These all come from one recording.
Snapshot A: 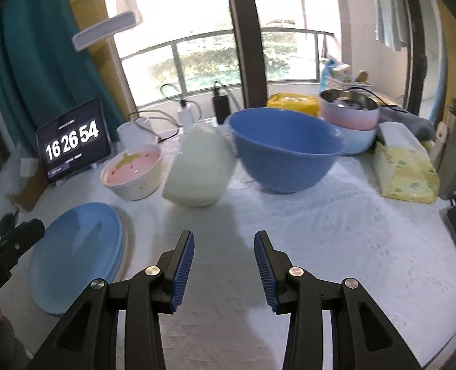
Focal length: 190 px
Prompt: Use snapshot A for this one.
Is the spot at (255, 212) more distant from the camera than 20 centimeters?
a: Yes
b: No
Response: a

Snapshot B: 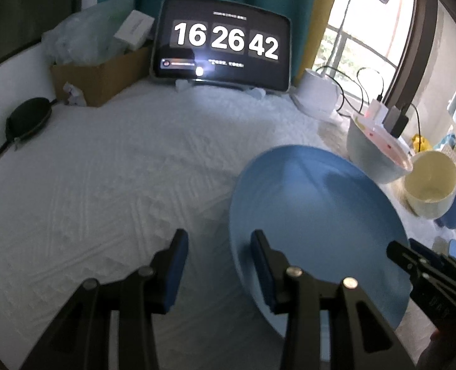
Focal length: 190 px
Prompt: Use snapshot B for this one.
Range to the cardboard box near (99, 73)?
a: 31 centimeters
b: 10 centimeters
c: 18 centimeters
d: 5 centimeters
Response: c

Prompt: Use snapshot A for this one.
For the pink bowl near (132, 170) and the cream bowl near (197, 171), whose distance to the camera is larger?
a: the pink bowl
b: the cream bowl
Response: a

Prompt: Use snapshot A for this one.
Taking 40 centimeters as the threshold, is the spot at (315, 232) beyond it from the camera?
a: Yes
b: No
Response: b

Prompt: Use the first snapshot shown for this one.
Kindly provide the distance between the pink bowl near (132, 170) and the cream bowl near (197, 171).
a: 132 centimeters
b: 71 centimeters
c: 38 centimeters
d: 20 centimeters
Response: d

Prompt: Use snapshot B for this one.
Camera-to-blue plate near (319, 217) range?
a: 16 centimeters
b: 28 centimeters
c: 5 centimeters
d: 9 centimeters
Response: a

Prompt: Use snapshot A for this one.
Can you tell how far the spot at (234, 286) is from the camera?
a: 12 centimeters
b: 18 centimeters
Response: b

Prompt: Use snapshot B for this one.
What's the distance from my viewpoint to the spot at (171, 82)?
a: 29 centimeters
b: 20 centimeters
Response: a

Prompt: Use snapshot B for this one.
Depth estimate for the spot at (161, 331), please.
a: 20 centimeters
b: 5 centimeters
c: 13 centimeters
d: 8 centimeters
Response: d

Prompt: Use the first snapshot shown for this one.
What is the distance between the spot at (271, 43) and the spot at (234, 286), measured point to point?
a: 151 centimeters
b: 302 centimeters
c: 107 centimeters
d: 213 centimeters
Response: d

